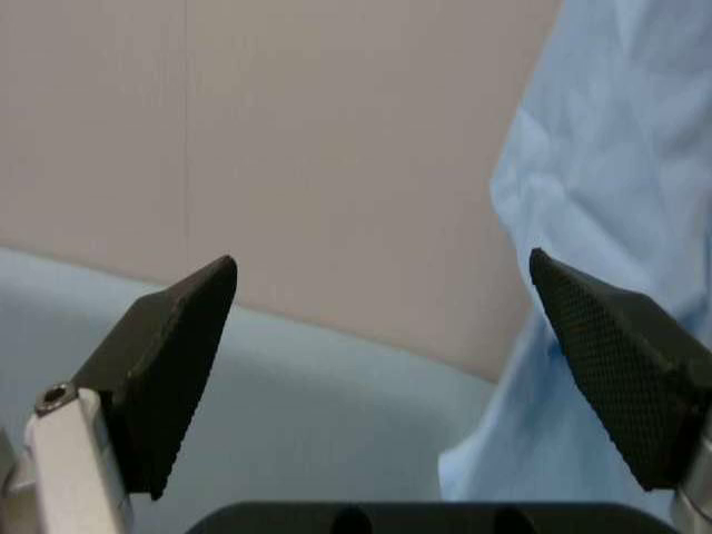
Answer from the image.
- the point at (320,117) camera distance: 24.9 inches
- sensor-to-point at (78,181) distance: 29.3 inches
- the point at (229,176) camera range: 26.8 inches
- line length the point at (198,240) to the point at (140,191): 5.5 inches
